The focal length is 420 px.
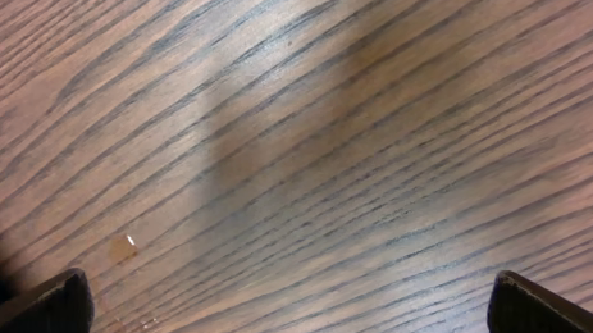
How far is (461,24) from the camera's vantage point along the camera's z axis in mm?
150

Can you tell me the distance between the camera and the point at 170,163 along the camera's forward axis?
174 millimetres

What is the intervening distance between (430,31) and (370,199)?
0.070 m

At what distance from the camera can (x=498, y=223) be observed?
0.568 ft

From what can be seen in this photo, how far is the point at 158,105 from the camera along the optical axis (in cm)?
16.6

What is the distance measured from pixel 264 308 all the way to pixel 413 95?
0.114m

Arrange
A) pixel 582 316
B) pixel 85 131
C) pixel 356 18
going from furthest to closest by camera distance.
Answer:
pixel 85 131, pixel 356 18, pixel 582 316

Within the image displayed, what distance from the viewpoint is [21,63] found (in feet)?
0.538

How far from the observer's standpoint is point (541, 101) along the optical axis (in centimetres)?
15.7

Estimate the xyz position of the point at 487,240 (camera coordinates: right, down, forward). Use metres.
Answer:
(0.079, 0.030, 0.176)

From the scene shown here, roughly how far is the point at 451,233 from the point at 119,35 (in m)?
0.156

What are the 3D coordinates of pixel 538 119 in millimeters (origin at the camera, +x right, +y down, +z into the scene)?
(93, -18, 159)

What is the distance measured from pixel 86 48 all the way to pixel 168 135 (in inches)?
1.85

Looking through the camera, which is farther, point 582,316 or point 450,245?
point 450,245

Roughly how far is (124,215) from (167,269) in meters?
0.031

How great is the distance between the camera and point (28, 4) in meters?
0.156

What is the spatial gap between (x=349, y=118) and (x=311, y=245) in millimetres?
57

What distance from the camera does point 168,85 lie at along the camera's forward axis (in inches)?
6.43

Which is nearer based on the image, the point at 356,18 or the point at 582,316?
the point at 582,316

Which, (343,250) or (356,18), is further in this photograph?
(343,250)

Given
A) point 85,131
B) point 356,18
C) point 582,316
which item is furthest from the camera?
point 85,131

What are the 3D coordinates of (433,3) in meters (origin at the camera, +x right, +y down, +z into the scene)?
(0.050, -0.059, 0.148)

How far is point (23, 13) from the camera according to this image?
0.517 ft
